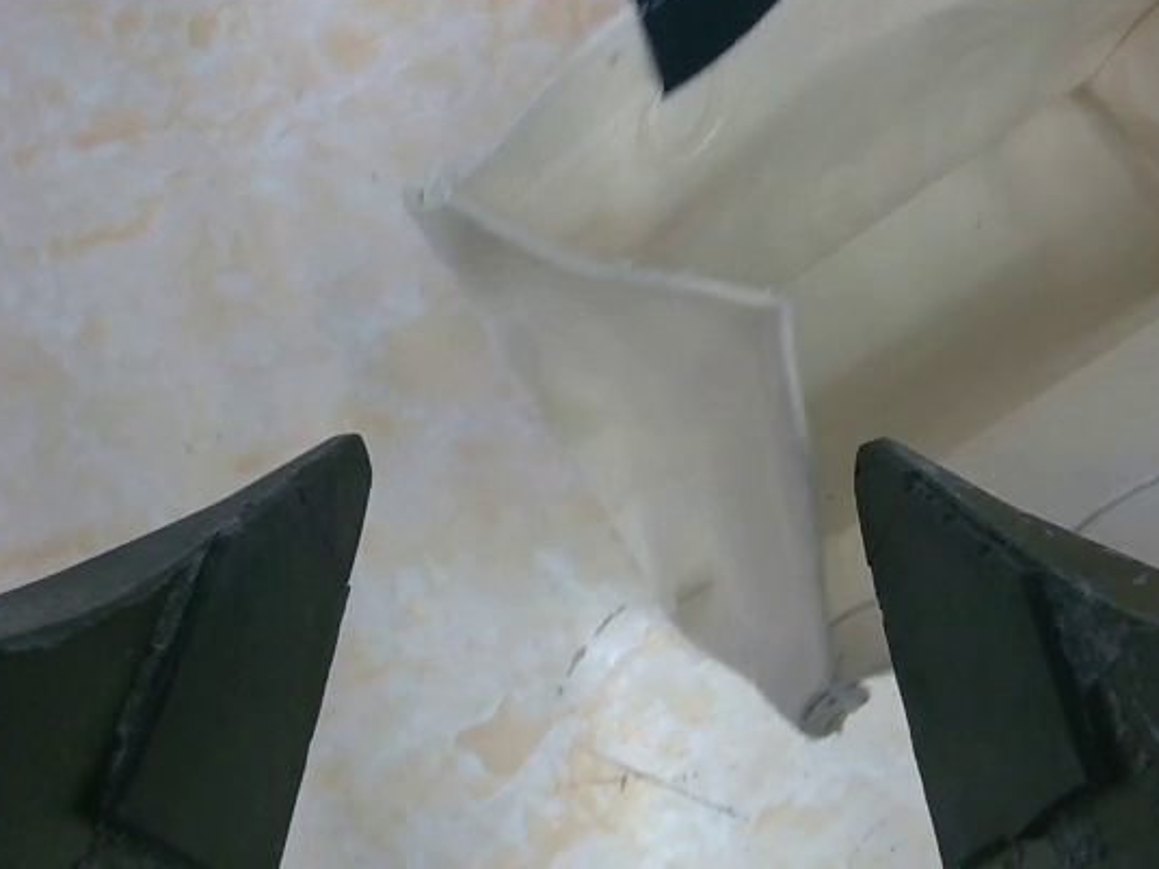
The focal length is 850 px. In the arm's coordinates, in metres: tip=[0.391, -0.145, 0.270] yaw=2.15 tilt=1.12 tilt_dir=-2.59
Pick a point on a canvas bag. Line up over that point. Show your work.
Canvas bag: at (965, 210)
Going straight down, the gripper lands at: (593, 527)
Offset right in the image: about 0.188 m
Offset up in the image: about 0.156 m
Image right, in the arm's axes = (cos(yaw), sin(yaw)) = (cos(2.15), sin(2.15)) = (-0.547, 0.837)
Image up, in the arm's axes = (-sin(yaw), cos(yaw)) = (-0.837, -0.547)
Move = offset right * image right + offset up * image up = 0.188 * (-0.547, 0.837) + 0.156 * (-0.837, -0.547) = (-0.233, 0.072) m
Target = tip + move = (0.391, -0.145) + (-0.233, 0.072) = (0.158, -0.073) m
Distance to move = sqrt((-0.233)^2 + 0.072^2) = 0.244 m
Already lined up (within 0.02 m)? 0.244 >= 0.02, so no
